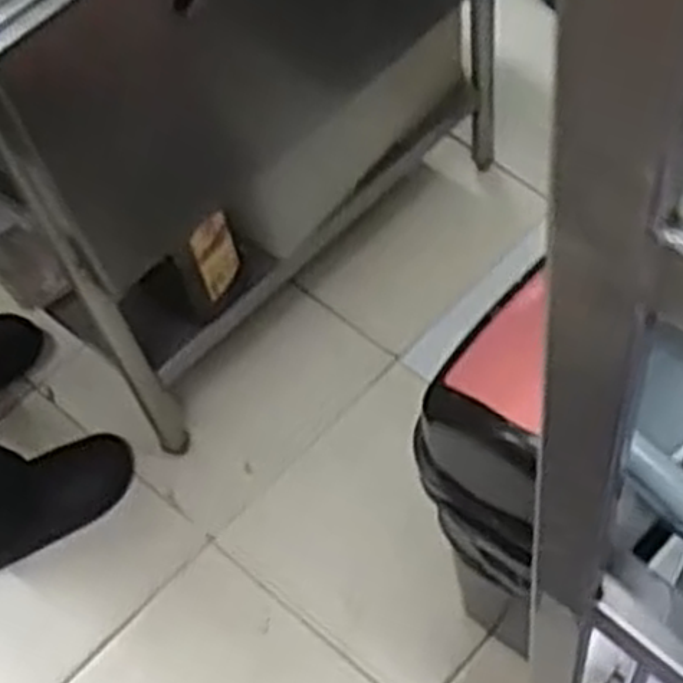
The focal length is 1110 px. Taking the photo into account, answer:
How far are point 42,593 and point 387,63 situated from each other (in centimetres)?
88.2

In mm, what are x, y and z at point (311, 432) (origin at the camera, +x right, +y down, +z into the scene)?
(-44, 140, 1703)

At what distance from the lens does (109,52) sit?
1087 mm

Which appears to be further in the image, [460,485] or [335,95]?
[335,95]

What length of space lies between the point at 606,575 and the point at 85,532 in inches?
47.05

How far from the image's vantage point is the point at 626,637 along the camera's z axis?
59.1 cm

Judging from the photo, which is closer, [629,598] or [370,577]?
[629,598]

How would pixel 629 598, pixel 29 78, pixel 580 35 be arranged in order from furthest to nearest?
pixel 29 78 → pixel 629 598 → pixel 580 35

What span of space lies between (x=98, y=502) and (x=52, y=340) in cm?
31.6

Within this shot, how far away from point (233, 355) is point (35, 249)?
0.32 metres

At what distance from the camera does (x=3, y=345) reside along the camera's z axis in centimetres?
178.7

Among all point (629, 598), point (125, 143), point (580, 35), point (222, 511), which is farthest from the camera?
point (222, 511)

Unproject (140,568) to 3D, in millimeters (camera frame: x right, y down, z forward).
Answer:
(-289, 332, 1636)

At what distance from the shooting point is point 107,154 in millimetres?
1157

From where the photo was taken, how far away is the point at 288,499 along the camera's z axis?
5.305 feet

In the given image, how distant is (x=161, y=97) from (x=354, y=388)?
667 mm

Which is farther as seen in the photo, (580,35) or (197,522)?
(197,522)

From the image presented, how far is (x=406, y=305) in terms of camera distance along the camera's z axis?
1720 millimetres

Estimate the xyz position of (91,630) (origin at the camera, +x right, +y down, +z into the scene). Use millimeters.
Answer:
(-351, 411, 1597)

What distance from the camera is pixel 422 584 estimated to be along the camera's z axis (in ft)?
5.31

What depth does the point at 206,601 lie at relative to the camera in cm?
159.0

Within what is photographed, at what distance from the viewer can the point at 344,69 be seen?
1499 millimetres

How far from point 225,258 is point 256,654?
21.43 inches
